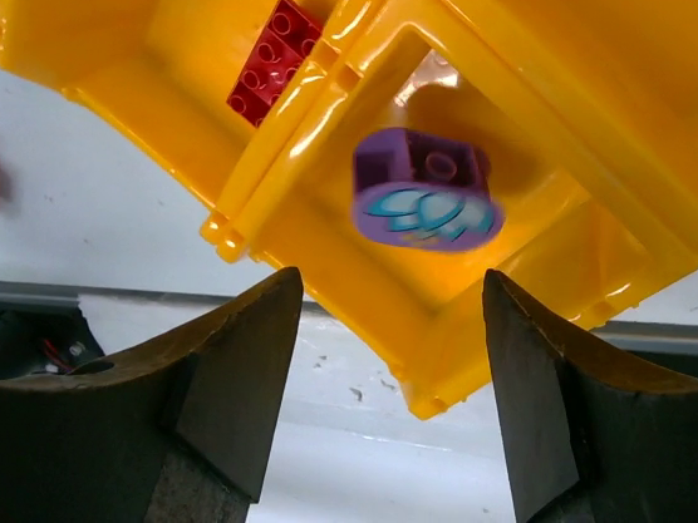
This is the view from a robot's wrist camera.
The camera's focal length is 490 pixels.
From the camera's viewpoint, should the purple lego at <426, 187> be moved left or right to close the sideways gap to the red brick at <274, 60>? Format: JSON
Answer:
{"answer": "left"}
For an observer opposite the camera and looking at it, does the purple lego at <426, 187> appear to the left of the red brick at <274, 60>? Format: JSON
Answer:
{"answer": "yes"}
